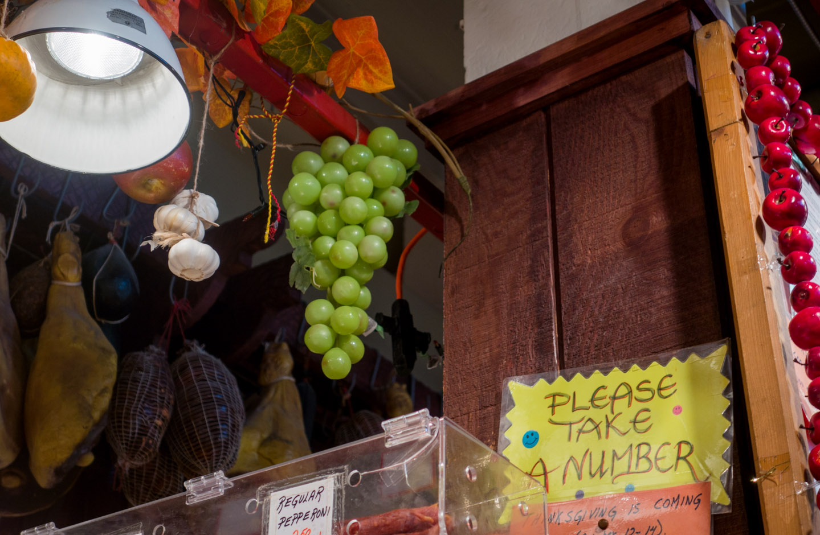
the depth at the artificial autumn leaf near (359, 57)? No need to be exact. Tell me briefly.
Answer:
141 cm from the camera.
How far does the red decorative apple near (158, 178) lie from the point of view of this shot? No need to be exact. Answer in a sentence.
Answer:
It's roughly 133 cm from the lens.
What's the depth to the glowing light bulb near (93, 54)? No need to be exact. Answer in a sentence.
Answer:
I'd estimate 127 cm.
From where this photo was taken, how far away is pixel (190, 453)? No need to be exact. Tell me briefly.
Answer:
Somewhere near 192 cm.
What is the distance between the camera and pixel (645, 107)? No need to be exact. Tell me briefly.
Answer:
Estimated at 132 cm.
